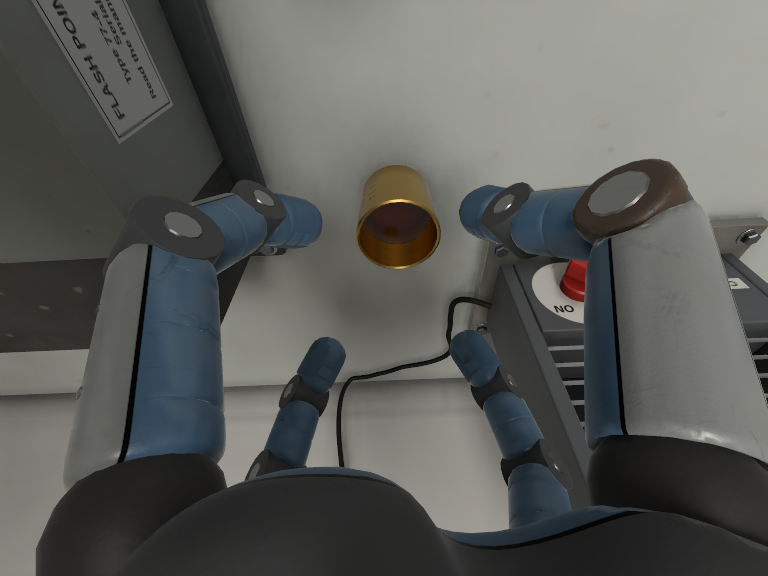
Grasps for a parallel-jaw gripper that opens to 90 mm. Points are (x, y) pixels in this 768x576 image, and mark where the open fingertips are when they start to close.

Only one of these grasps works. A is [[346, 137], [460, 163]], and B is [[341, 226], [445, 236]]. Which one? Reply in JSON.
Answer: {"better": "B", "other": "misses"}

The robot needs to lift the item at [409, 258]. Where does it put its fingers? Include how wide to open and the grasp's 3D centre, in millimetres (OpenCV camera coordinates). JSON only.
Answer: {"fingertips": [[346, 205], [446, 196]], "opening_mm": 81, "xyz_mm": [9, -70, 267]}

